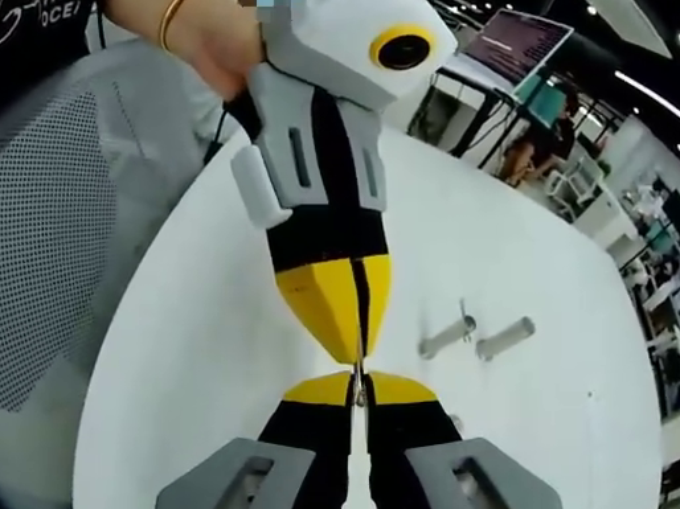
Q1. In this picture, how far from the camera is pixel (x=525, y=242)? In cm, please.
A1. 42.8 cm

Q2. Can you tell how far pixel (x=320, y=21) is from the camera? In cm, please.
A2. 7.6 cm

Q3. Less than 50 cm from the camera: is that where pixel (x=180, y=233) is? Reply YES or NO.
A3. YES

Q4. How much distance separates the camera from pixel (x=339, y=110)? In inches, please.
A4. 5.0 in

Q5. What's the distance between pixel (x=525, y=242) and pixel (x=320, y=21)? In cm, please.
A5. 49.6 cm

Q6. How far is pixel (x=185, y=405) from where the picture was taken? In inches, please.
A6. 5.9 in

